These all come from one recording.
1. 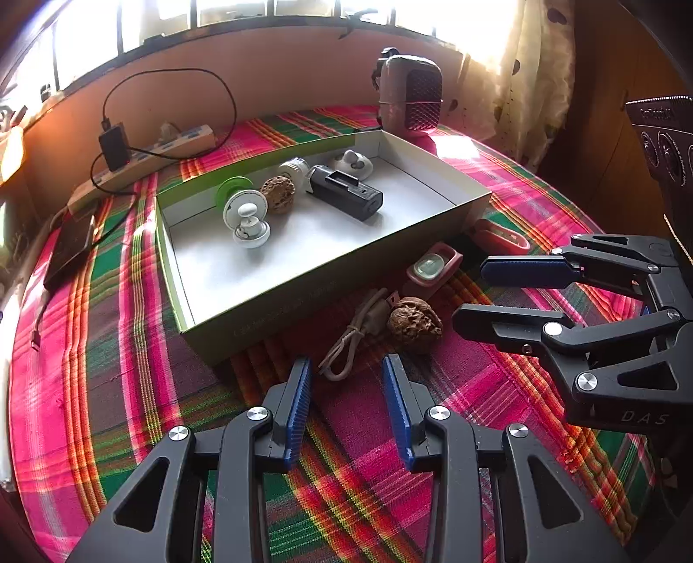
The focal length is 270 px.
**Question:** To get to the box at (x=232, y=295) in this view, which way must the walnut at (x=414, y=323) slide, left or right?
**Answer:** left

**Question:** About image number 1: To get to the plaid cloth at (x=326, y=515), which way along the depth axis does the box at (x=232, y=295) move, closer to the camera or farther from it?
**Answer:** closer

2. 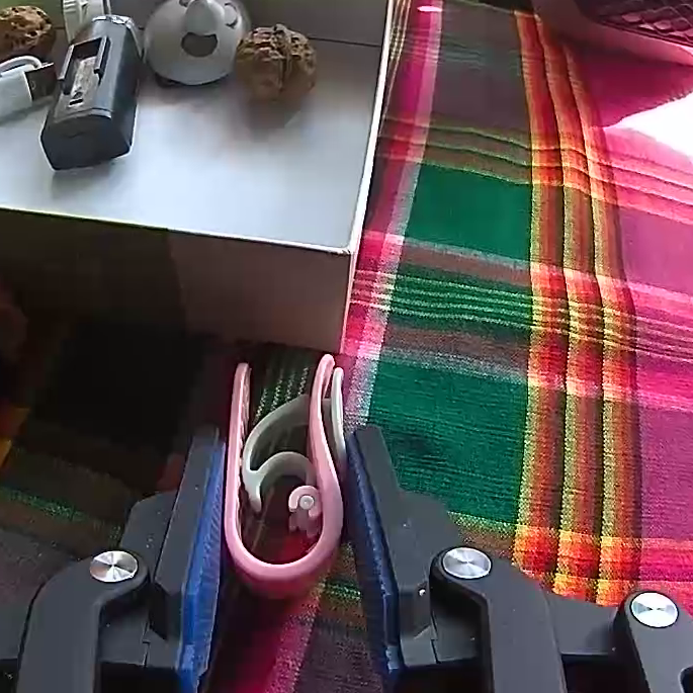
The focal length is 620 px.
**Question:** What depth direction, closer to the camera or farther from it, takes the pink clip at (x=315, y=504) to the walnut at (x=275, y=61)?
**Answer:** farther

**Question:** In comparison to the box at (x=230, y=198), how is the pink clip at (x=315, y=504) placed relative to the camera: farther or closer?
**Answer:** closer

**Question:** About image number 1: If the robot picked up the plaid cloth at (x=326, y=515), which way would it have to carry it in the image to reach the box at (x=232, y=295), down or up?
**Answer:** up

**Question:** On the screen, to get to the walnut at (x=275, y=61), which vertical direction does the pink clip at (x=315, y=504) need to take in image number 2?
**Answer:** up

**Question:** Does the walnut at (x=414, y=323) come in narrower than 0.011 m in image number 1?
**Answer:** no

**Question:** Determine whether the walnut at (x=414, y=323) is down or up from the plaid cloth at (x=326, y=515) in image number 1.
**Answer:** up

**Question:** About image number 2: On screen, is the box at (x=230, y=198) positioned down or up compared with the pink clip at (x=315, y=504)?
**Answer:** up

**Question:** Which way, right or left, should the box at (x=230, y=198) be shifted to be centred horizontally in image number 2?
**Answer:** right

